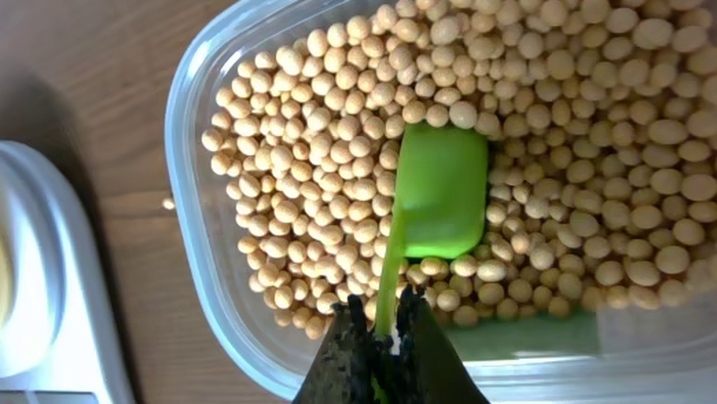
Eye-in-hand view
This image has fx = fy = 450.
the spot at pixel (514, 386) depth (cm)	10.7
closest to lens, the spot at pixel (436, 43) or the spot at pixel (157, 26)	spot at pixel (436, 43)
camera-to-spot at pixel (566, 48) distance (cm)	11.1
